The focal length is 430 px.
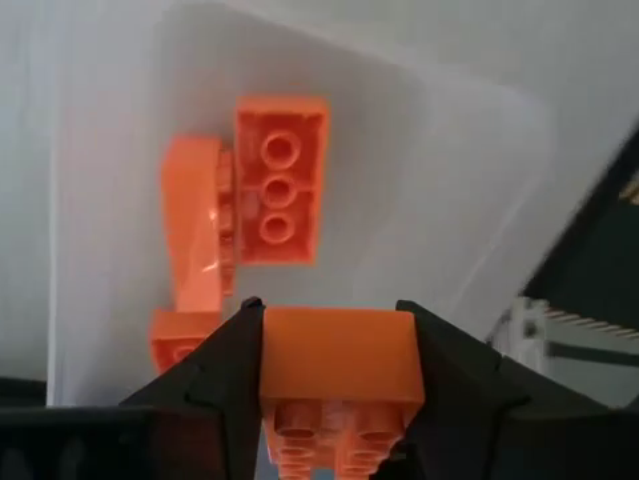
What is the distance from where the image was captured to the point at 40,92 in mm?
152

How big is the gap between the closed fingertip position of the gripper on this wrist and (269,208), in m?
0.06

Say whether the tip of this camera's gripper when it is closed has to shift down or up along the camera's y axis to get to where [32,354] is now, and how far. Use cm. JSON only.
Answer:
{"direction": "down", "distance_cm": 4.1}

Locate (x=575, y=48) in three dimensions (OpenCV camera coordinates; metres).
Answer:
(0.100, -0.075, 0.174)

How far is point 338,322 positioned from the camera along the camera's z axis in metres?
0.09

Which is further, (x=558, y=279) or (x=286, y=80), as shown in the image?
(x=558, y=279)

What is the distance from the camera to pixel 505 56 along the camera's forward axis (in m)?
0.17

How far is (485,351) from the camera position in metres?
0.08

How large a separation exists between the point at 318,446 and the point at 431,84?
0.14 metres

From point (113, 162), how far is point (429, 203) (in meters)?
0.14

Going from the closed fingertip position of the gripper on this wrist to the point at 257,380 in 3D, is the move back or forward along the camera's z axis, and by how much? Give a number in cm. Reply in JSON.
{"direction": "back", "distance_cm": 3.0}

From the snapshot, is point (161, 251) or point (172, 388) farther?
point (161, 251)

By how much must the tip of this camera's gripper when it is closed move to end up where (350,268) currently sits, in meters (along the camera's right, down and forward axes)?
(0.012, -0.006, 0.108)

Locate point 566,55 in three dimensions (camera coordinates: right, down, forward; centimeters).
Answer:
(9.7, -7.2, 17.5)

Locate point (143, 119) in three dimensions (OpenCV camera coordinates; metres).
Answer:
(-0.068, -0.047, 0.163)

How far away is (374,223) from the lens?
0.673 ft

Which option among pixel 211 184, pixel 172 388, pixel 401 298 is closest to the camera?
pixel 172 388

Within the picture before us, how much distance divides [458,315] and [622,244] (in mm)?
91

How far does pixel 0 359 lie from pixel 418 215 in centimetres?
23.1

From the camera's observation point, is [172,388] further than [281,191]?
No

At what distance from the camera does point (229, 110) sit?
0.17 metres

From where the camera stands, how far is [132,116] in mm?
161

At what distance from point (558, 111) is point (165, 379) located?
7.51 inches

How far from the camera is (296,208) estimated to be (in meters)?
0.15

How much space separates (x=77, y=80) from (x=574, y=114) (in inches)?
7.89

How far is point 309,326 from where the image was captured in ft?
0.28

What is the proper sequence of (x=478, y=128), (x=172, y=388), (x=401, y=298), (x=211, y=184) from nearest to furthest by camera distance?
(x=172, y=388)
(x=211, y=184)
(x=478, y=128)
(x=401, y=298)
